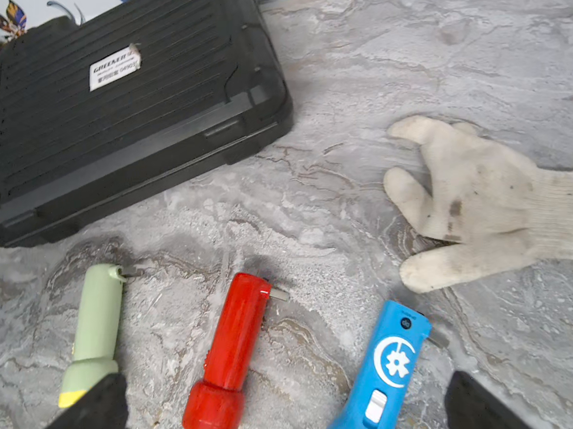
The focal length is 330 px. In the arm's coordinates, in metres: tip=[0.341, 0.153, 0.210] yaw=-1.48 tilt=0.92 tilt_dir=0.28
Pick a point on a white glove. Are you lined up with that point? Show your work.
White glove: pixel (487, 204)
Spot straight below the gripper: (345, 376)
Error right in the image ≈ 0.128 m
Error up in the image ≈ 0.124 m
Image right, in the arm's axes = (cos(yaw), sin(yaw)) = (cos(-1.48), sin(-1.48)) = (0.091, -0.996)
Image up, in the arm's axes = (-sin(yaw), cos(yaw)) = (0.996, 0.091)
Move = error right × image right + error up × image up = 0.128 × (0.091, -0.996) + 0.124 × (0.996, 0.091) = (0.135, -0.116) m
Goal = tip + move = (0.341, 0.153) + (0.135, -0.116) = (0.476, 0.037) m
Length of the move = √(0.135² + (-0.116)²) = 0.178 m
Lined up (within 0.02 m)? 0.178 ≥ 0.02, so no
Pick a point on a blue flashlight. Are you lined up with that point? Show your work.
Blue flashlight: pixel (380, 386)
Spot straight below the gripper: (345, 376)
Error right in the image ≈ 0.027 m
Error up in the image ≈ -0.004 m
Image right, in the arm's axes = (cos(yaw), sin(yaw)) = (cos(-1.48), sin(-1.48)) = (0.091, -0.996)
Image up, in the arm's axes = (-sin(yaw), cos(yaw)) = (0.996, 0.091)
Move = error right × image right + error up × image up = 0.027 × (0.091, -0.996) + (-0.004) × (0.996, 0.091) = (-0.002, -0.027) m
Goal = tip + move = (0.341, 0.153) + (-0.002, -0.027) = (0.339, 0.126) m
Length of the move = √((-0.002)² + (-0.027)²) = 0.027 m
Lined up (within 0.02 m)? 0.027 ≥ 0.02, so no
